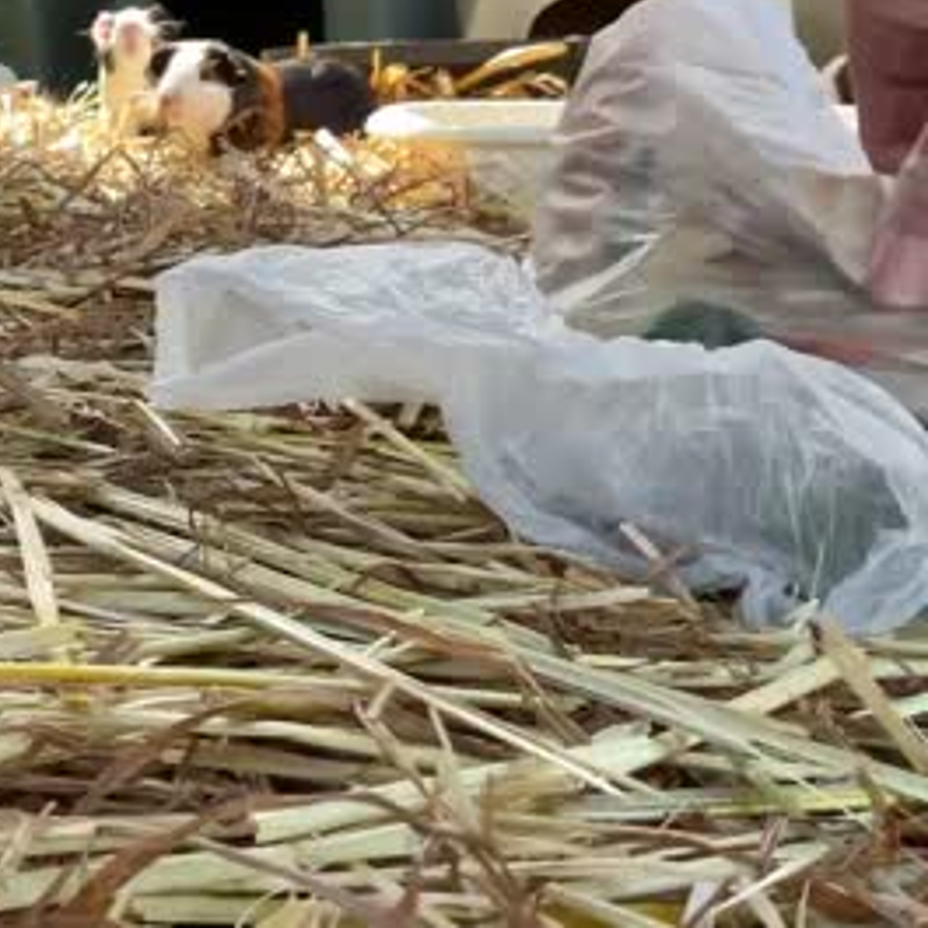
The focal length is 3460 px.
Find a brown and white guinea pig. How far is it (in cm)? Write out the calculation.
Position in the image: (253, 96)
Opposite edges: (159, 89), (372, 106)
Size in pixels = √((372 - 159)² + (106 - 89)²) = 214 px
Physical size ≈ 15.1 cm
Depth = focal length · physical size / size in pixels = 3460 · 15.1 / 214 = 244.1 cm
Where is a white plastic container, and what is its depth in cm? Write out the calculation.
Position in the image: (492, 141)
Opposite edges: (369, 134), (856, 127)
Size in pixels = √((856 - 369)² + (134 - 127)²) = 487 px
Physical size ≈ 27.3 cm
Depth = focal length · physical size / size in pixels = 3460 · 27.3 / 487 = 194.0 cm
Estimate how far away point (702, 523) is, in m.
1.157
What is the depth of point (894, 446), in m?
1.137
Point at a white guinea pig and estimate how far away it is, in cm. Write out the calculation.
Position in the image: (127, 64)
Opposite edges: (124, 134), (134, 8)
Size in pixels = √((134 - 124)² + (134 - 8)²) = 126 px
Physical size ≈ 9.8 cm
Depth = focal length · physical size / size in pixels = 3460 · 9.8 / 126 = 269.1 cm
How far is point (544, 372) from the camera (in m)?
1.165
